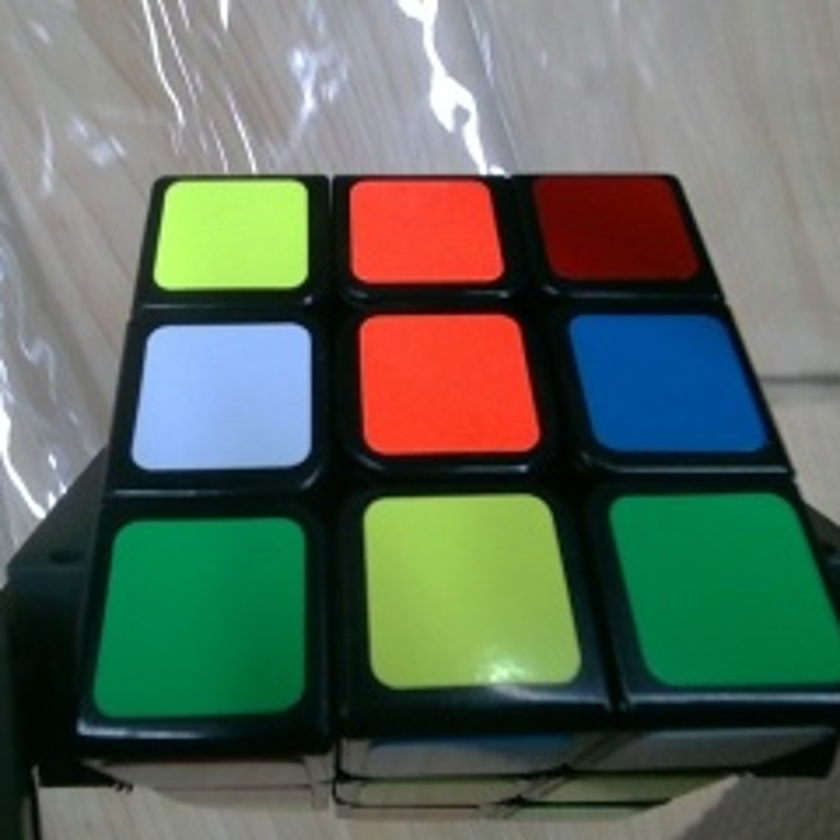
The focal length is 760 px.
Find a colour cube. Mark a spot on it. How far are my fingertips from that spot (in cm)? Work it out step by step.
Where the fingertips would meet: pixel (402, 465), depth ≈ 11.2 cm
Colour cube: pixel (463, 603), depth ≈ 6.5 cm
Forward = object depth - fingertip depth = 6.5 - 11.2 = -4.7 cm
Right of the fingertips ≈ 0.1 cm
Down from the fingertips ≈ 0.9 cm
Distance = √(forward² + right² + down²) = √((-4.7)² + 0.1² + 0.9²) = 4.8 cm
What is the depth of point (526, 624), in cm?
6.4
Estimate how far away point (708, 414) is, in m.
0.075
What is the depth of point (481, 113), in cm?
24.7
